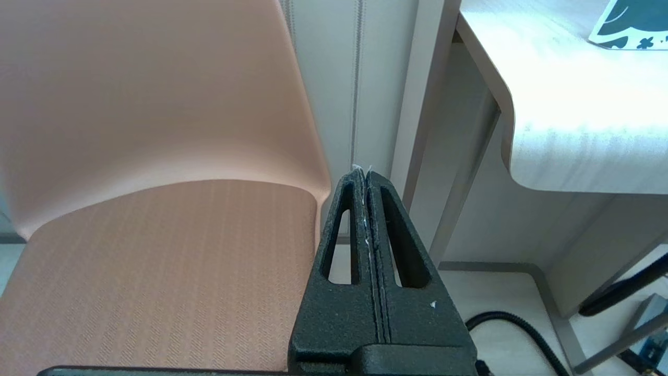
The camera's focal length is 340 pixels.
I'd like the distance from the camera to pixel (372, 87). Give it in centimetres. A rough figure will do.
That's 66 centimetres.

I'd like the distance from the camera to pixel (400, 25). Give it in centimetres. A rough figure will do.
That's 57 centimetres.

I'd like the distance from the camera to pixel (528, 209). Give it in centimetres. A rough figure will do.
That's 86 centimetres.

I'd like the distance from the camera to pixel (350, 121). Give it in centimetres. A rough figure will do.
That's 72 centimetres.

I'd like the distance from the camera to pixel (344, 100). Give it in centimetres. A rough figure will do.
That's 68 centimetres.

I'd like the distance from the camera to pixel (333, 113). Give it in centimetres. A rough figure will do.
That's 71 centimetres.

